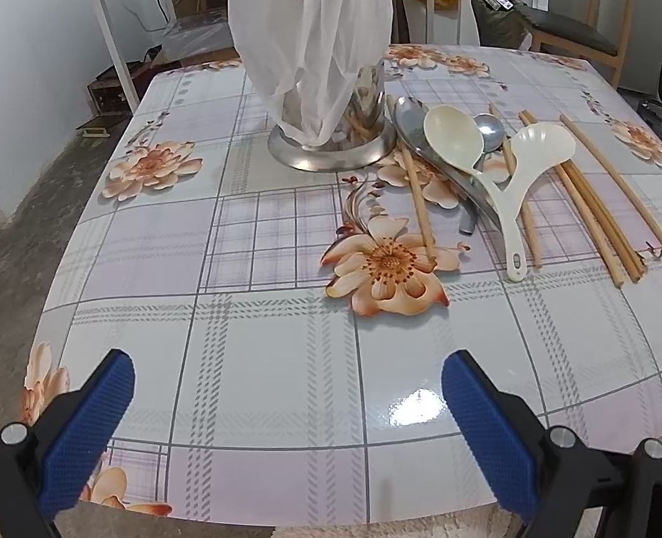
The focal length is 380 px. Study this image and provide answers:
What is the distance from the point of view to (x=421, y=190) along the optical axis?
0.288m

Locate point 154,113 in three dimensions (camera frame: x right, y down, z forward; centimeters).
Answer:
(-22.1, -19.9, 42.0)

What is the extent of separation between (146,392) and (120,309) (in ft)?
0.230

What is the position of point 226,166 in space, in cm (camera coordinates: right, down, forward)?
(-9.3, -9.2, 32.7)

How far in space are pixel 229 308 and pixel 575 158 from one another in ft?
1.141

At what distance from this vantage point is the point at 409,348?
20.2 cm

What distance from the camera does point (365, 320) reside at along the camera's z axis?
216 mm

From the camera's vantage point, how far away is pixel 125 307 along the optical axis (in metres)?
0.227

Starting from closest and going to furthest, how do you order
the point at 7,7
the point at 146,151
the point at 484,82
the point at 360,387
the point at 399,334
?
the point at 360,387 < the point at 399,334 < the point at 146,151 < the point at 484,82 < the point at 7,7

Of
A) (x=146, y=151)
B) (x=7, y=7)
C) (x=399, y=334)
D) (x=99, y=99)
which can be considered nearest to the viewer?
(x=399, y=334)

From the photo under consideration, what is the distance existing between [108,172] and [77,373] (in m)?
0.242

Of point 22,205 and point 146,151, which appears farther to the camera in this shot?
point 22,205

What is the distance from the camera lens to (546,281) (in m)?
0.225

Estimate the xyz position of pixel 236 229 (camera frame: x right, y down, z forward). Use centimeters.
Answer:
(-6.8, -2.9, 27.1)

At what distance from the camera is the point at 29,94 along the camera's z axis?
108.0 centimetres

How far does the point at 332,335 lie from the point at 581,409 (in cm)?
15.0

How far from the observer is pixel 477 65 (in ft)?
1.507

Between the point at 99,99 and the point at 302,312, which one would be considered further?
the point at 99,99

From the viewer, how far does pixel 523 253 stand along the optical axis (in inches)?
8.99

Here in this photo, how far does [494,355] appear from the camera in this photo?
19.5 cm

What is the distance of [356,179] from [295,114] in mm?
72

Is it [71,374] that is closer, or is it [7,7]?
[71,374]

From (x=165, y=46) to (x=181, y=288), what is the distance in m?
1.171
